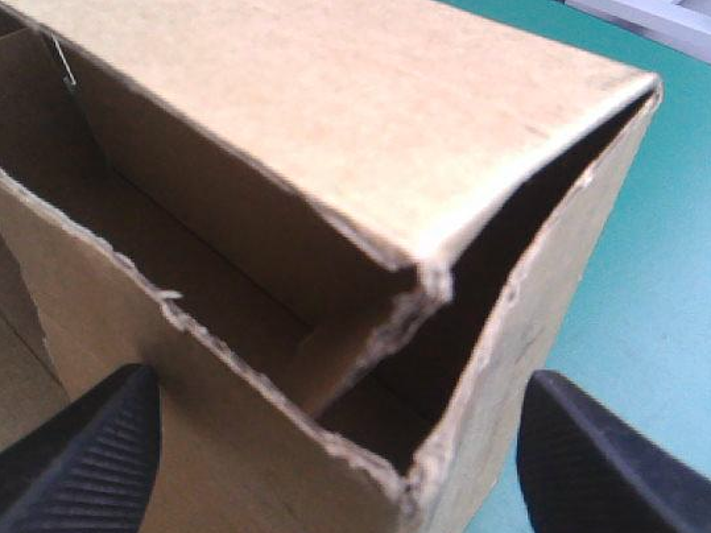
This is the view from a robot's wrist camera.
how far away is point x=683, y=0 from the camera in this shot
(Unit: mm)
1817 mm.
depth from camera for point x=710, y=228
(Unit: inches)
14.3 in.
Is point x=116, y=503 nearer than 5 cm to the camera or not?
No.
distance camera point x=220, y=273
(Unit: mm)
283 mm.
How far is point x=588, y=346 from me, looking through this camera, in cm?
31.2 cm.
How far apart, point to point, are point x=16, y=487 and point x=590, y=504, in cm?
7.6 cm.
